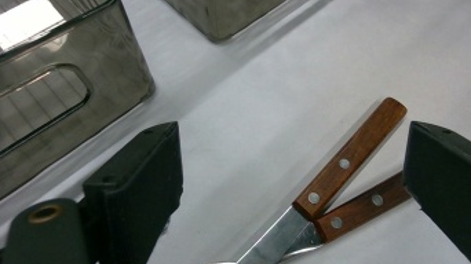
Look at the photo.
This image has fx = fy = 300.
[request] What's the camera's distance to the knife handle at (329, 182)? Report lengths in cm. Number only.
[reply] 16.3
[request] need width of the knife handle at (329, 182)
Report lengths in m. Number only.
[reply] 0.014
